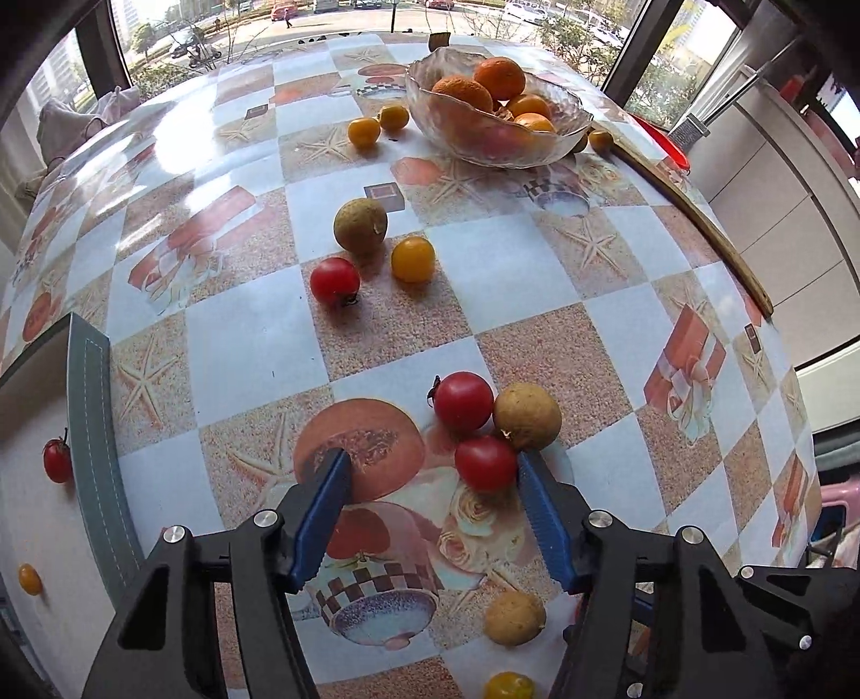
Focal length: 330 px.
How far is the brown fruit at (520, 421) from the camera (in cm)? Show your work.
True span: about 2.4 cm
Edge pixels: (505, 437), (550, 393)
Apparent span = sqrt((550 - 505)^2 + (437 - 393)^2) = 63 px
Distance = focal length * true span / apparent span = 330 * 2.4 / 63 = 12.6 cm
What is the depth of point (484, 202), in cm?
17.7
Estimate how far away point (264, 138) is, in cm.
17.9
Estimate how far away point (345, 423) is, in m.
0.129
